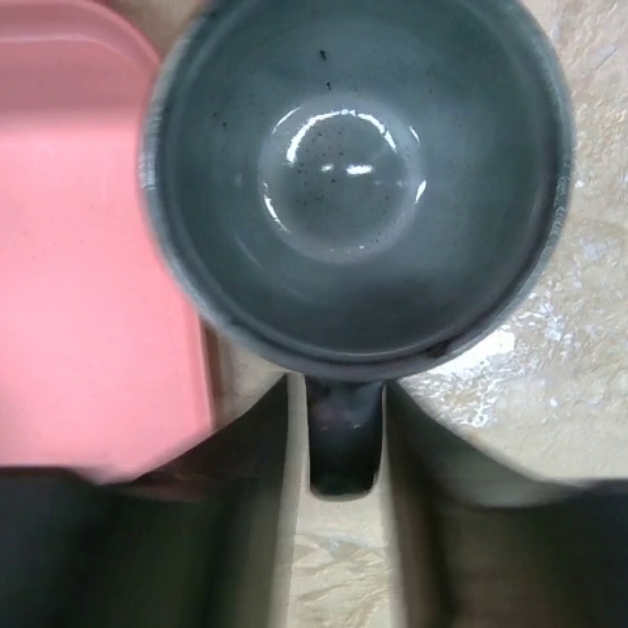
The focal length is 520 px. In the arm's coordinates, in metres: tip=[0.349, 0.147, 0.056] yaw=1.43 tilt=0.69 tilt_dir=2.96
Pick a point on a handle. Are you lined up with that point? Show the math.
Handle: pixel (344, 408)
Going straight down, the gripper lands at: (336, 383)
Gap right in the image ≈ 0.001 m
Gap up in the image ≈ 0.004 m
Image right, in the arm's axes = (cos(yaw), sin(yaw)) = (cos(1.43), sin(1.43)) = (0.140, 0.990)
Image up, in the arm's axes = (-sin(yaw), cos(yaw)) = (-0.990, 0.140)
Move = gap right * image right + gap up * image up = 0.001 * (0.140, 0.990) + 0.004 * (-0.990, 0.140) = (-0.004, 0.002) m
Target = tip + move = (0.349, 0.147) + (-0.004, 0.002) = (0.345, 0.149) m
Length of the move = sqrt((-0.004)^2 + 0.002^2) = 0.004 m
Lined up (within 0.02 m)? 0.004 < 0.02, so yes
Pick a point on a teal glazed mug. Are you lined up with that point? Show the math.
Teal glazed mug: pixel (355, 162)
Going straight down, the gripper lands at: (336, 383)
Gap right in the image ≈ 0.006 m
Gap up in the image ≈ 0.060 m
Image right, in the arm's axes = (cos(yaw), sin(yaw)) = (cos(1.43), sin(1.43)) = (0.140, 0.990)
Image up, in the arm's axes = (-sin(yaw), cos(yaw)) = (-0.990, 0.140)
Move = gap right * image right + gap up * image up = 0.006 * (0.140, 0.990) + 0.060 * (-0.990, 0.140) = (-0.059, 0.014) m
Target = tip + move = (0.349, 0.147) + (-0.059, 0.014) = (0.290, 0.161) m
Length of the move = sqrt((-0.059)^2 + 0.014^2) = 0.061 m
Lined up (within 0.02 m)? 0.061 >= 0.02, so no
